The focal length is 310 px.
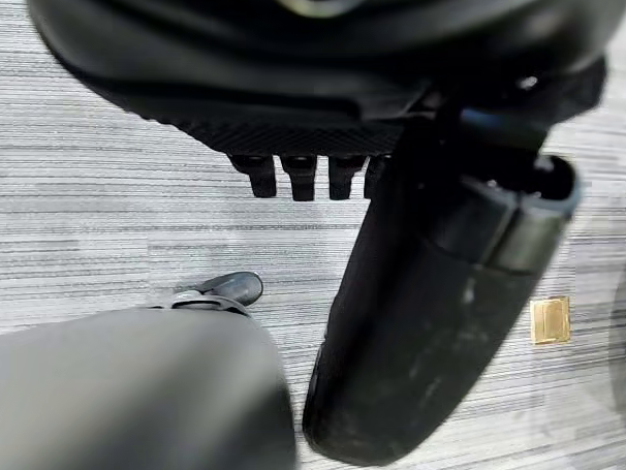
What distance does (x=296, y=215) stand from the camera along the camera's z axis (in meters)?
0.63

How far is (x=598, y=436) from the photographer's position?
0.76 metres

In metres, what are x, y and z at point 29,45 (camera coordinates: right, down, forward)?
(-0.466, -0.311, 0.539)

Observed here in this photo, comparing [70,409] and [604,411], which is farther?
[604,411]

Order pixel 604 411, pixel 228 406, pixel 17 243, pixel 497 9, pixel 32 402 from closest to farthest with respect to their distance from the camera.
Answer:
1. pixel 497 9
2. pixel 32 402
3. pixel 228 406
4. pixel 17 243
5. pixel 604 411

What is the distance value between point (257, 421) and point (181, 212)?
1.604 ft

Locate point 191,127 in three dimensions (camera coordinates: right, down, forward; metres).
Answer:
(-0.031, -0.027, 0.082)

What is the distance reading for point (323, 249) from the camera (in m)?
0.64

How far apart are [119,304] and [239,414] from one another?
19.61 inches

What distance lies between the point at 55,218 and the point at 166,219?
0.550 ft

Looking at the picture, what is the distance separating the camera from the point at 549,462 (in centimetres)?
72.7

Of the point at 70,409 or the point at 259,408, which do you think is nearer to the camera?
the point at 70,409

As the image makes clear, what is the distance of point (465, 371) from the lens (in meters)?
0.06

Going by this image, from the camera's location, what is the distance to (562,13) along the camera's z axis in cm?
4.1

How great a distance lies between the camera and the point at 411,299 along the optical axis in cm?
5.3

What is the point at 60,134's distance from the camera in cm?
54.4

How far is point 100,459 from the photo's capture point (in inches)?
4.02

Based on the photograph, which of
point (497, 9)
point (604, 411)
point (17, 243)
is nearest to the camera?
point (497, 9)

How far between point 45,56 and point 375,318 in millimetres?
732

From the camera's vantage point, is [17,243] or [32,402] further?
[17,243]

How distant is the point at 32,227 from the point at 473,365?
26.69 inches

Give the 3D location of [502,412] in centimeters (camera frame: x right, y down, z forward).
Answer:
(44.3, 41.5, 70.5)

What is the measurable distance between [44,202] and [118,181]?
11.4 cm
